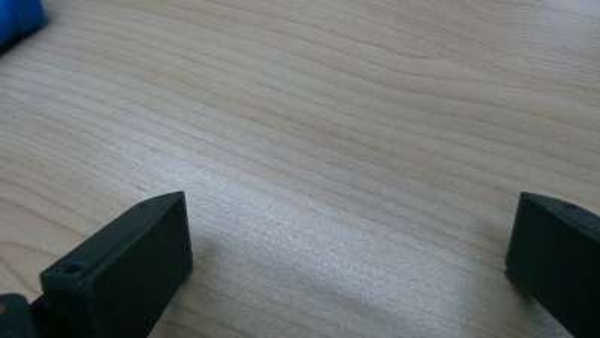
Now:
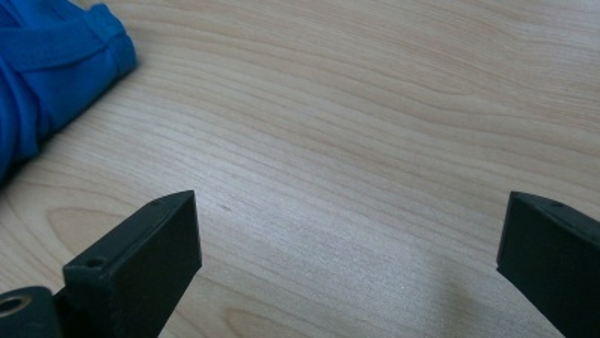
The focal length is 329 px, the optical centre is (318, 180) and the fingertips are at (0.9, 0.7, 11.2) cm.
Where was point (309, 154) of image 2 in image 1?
[247, 125]
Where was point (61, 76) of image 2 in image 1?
out of view
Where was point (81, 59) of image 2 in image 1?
out of view
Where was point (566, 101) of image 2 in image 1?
[545, 67]
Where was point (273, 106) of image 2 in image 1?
[208, 70]
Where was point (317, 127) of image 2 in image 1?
[258, 94]
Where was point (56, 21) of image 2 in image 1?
out of view
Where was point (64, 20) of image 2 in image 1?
out of view
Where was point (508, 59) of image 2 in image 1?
[481, 21]
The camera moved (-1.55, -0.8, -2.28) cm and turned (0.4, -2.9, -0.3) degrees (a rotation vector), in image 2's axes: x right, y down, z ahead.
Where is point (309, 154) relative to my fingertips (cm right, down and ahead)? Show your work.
Match in image 1: (247, 125)
Lens distortion: small
Without the rotation = (247, 125) rotated by (-0.4, 2.9, 0.3) degrees = (265, 128)
Shift in x = 265 - 309 = -44 px
Pixels from centre = 265 - 318 = -53 px
Depth = (focal length · move right - pixels from centre · move ahead) / shift = (329 · (-1.55) - (-53) · (-2.28)) / (-44) = (-509.95 - 120.84) / (-44) = -630.79 / (-44) = 14.3 cm
Right of the camera = (x - centre x) · depth / focal length = (309 - 318) · 14.3 / 329 = -0.4 cm
Down from the camera = (y - centre y) · depth / focal length = (154 - 180) · 14.3 / 329 = -1.1 cm
From the fingertips = (right, down, depth) - fingertips = (-0.4, -1.1, 14.3) - (0.9, 0.7, 11.2) = (-1.3, -1.8, 3.1) cm
Between the fingers? no
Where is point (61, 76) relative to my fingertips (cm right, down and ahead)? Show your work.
Match in image 1: out of view, so can't triangulate
Estimated depth ≈ 14.6 cm
Right of the camera ≈ -11.6 cm
Down from the camera ≈ -4.7 cm
From the fingertips = (right, down, depth) - fingertips = (-11.6, -4.7, 14.6) - (0.9, 0.7, 11.2) = (-12.5, -5.4, 3.4) cm
Between the fingers? no
